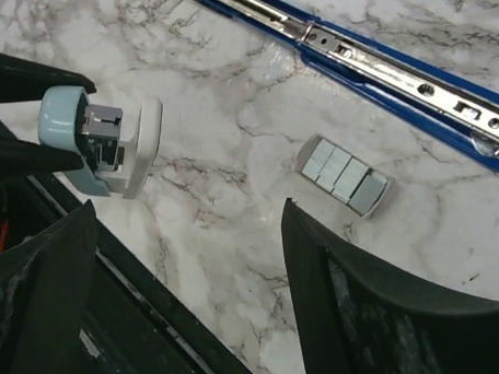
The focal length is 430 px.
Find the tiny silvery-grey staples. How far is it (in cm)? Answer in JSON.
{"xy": [344, 175], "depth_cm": 26.9}
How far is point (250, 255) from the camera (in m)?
0.315
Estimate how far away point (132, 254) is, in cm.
38.7
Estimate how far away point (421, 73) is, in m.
0.236
